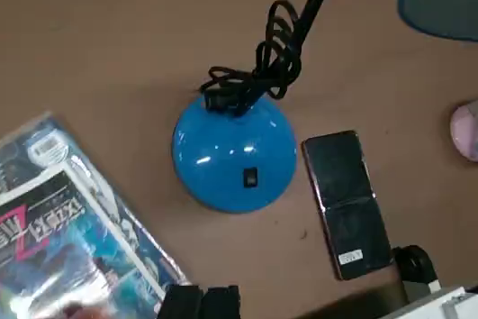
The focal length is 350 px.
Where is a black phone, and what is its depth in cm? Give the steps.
Position in the image: (355, 232)
Endpoints: (327, 135), (366, 273)
Size in the image = sqrt((366 - 327)^2 + (273 - 135)^2) = 143 px
Real size: about 16.7 cm
Distance from the camera = focal length * real size / size in the image = 350 * 16.7 / 143 = 40.9 cm
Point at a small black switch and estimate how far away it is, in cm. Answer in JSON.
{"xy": [251, 173], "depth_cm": 35.0}
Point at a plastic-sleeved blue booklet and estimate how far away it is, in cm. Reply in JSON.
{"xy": [47, 264], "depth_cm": 30.7}
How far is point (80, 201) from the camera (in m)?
0.332
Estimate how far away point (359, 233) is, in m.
0.405
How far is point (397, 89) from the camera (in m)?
0.452
